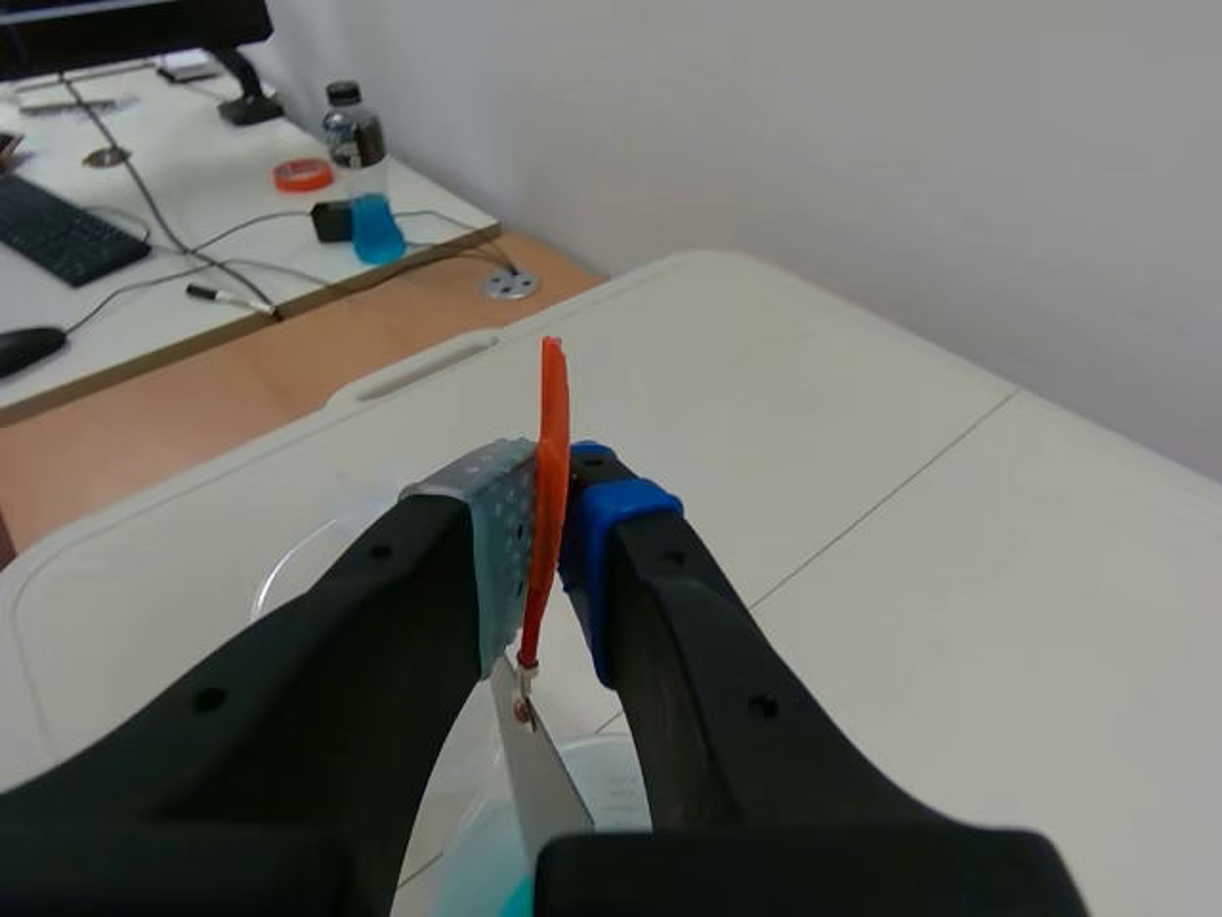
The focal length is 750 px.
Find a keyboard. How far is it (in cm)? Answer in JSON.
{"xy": [65, 239], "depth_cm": 104.0}
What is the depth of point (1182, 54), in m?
0.452
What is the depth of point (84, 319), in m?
0.915
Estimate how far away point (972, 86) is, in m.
0.551
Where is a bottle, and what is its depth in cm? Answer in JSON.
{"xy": [354, 128], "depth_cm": 89.8}
